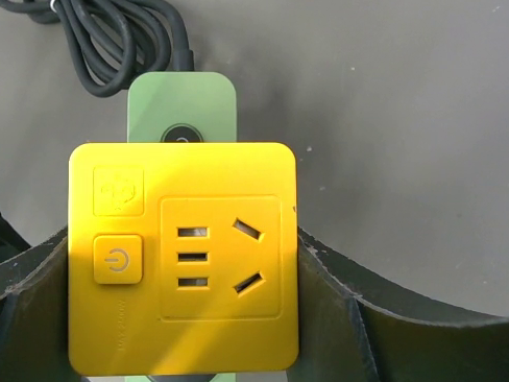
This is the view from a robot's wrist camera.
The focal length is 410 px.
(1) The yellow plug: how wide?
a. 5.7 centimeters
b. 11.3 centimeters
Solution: a
